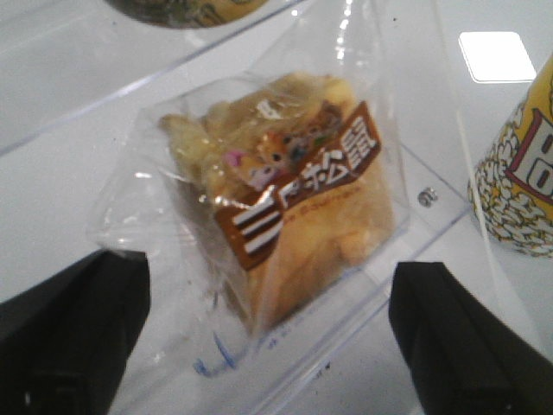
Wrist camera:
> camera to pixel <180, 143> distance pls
about 131mm
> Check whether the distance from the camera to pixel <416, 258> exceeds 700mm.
nope
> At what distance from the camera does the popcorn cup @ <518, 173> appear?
about 258mm
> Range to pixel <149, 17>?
about 127mm
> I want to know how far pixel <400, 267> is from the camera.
about 104mm
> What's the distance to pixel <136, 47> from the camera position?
about 398mm
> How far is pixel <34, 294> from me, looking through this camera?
about 81mm
